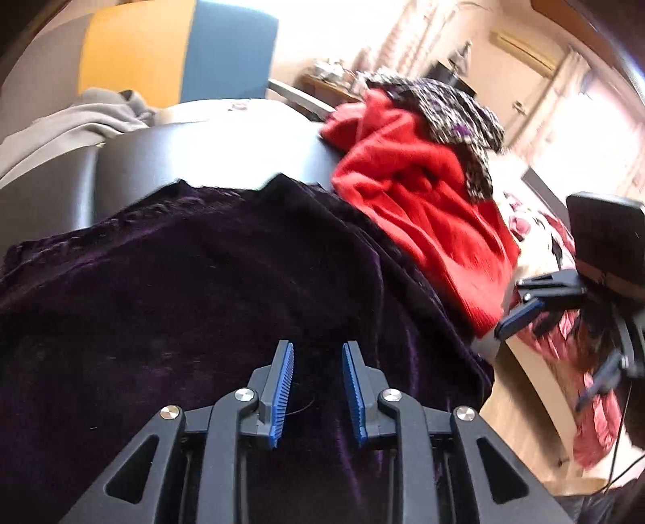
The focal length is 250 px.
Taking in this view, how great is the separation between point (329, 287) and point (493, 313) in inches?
6.98

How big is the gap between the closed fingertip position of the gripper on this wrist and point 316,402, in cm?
3.8

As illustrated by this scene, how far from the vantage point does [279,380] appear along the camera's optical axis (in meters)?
0.089

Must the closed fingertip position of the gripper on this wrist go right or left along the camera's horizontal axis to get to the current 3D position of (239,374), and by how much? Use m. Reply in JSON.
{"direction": "left", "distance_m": 0.045}

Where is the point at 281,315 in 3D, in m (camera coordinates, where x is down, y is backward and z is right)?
(0.022, -0.165, -0.023)

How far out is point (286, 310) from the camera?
0.168 meters

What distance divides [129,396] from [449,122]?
467mm

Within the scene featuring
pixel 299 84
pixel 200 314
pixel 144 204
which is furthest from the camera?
pixel 299 84

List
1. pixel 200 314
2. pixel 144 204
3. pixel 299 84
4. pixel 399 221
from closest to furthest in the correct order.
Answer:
pixel 200 314, pixel 144 204, pixel 399 221, pixel 299 84

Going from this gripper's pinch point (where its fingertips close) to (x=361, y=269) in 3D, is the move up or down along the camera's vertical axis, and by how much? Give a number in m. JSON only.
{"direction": "up", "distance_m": 0.044}

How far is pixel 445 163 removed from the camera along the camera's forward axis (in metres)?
0.291

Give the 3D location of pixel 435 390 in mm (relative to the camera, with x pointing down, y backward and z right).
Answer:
(84, -164, 93)

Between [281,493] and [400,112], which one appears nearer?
[281,493]

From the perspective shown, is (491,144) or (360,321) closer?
(360,321)

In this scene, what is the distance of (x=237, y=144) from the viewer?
0.312 meters

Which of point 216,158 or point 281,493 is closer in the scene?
point 281,493

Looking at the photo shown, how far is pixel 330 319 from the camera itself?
0.561 ft

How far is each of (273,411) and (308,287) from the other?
11.4cm

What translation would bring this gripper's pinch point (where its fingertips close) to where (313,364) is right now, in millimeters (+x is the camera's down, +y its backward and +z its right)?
(17, -20, -1)

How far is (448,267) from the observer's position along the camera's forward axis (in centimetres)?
22.5

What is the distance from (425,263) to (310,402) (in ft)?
0.572

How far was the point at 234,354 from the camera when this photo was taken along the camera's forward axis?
140mm

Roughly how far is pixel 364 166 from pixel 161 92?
78.1cm

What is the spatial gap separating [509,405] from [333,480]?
4.116 ft

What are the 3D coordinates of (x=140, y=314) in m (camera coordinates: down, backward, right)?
(0.021, -0.129, -0.112)

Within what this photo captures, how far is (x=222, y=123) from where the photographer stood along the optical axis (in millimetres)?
352

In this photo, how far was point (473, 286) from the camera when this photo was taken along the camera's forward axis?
23.0 cm
